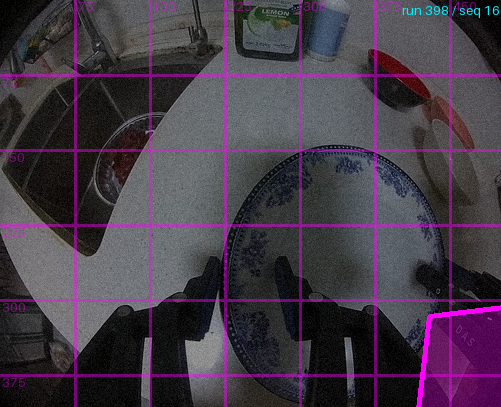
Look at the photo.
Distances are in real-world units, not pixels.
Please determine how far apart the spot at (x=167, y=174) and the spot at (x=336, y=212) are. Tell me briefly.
Around 148 millimetres.
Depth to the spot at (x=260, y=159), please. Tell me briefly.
Roughly 164 millimetres from the viewpoint.
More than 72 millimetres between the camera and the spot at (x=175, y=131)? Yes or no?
yes
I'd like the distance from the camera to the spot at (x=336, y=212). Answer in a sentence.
It's about 146 millimetres away.
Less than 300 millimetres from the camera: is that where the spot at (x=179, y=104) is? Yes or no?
yes
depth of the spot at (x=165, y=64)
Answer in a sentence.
It's roughly 250 millimetres from the lens.
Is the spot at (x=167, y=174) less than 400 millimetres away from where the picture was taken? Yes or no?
yes
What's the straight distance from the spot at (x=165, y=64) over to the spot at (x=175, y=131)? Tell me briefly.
Looks like 221 millimetres.
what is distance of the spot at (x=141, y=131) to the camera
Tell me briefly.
About 340 millimetres.
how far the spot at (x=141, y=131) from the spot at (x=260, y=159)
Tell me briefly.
Around 324 millimetres, point to point.
